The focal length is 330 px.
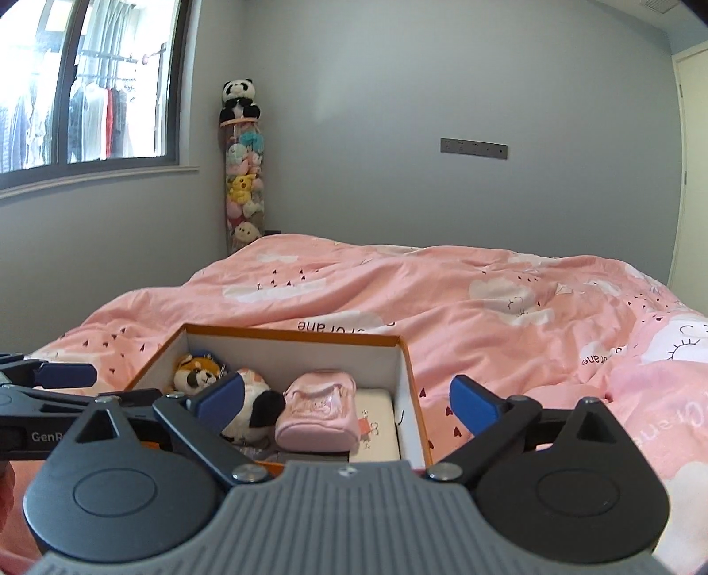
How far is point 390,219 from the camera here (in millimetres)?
2033

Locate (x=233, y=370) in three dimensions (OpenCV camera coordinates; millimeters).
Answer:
(-158, 100, 434)

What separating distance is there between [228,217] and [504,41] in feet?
7.185

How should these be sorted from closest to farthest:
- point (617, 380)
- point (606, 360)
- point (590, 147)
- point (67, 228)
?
point (617, 380), point (606, 360), point (67, 228), point (590, 147)

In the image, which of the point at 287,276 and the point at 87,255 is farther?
the point at 87,255

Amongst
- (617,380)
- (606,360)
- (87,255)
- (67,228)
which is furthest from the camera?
(87,255)

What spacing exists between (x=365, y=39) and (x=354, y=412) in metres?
2.247

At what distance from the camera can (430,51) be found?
161.0 cm

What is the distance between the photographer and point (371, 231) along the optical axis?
2091 mm

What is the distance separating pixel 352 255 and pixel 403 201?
44.55 inches

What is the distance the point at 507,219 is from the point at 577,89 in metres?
1.055

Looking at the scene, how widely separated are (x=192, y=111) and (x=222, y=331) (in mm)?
1866

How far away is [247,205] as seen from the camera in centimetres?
205.3

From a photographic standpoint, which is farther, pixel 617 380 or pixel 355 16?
pixel 355 16

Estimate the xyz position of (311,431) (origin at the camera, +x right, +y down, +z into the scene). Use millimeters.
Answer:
(-37, 136, 322)

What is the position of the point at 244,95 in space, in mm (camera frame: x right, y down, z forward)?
(-682, -1335, 1820)

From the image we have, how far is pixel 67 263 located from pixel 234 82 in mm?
1558

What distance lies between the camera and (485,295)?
64.4cm

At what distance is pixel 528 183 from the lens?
1721 mm

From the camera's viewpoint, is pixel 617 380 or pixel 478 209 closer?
pixel 617 380

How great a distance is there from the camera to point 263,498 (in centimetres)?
4.6

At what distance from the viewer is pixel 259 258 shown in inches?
39.50

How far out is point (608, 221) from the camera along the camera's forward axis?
1618mm
